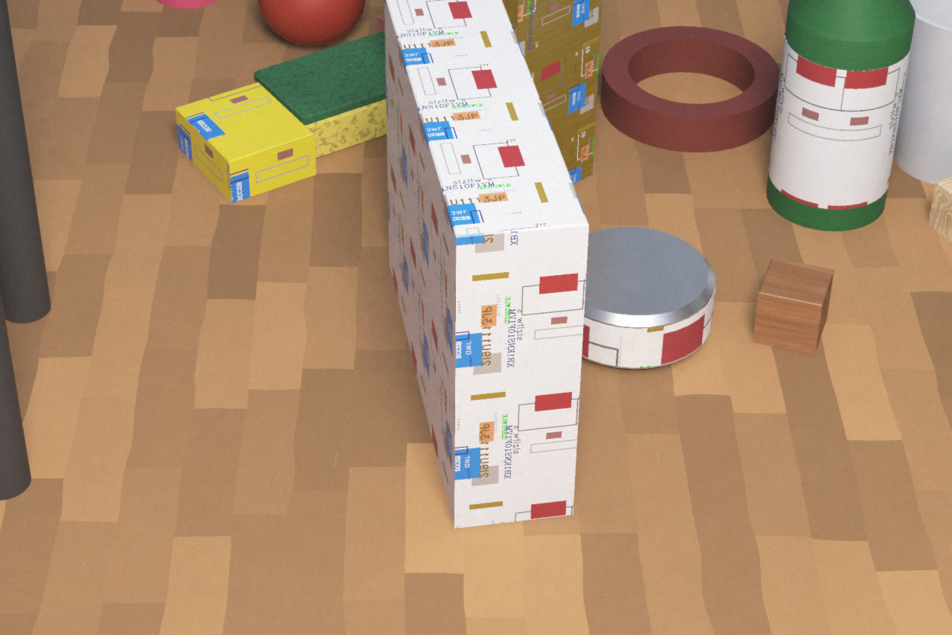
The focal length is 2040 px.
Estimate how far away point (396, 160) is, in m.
1.024
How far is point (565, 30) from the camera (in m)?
1.099
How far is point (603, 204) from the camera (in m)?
1.155
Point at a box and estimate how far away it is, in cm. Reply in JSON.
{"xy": [484, 259], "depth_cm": 85.2}
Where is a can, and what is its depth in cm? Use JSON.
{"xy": [645, 299], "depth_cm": 102.8}
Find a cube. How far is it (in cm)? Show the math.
Pixel: (793, 305)
Edge pixels: (784, 348), (801, 263)
Apparent size = sqrt((801 - 784)^2 + (348 - 263)^2) = 87 px
Physical size ≈ 4.5 cm
Depth = focal length * physical size / apparent size = 2040 * 4.5 / 87 = 105.5 cm
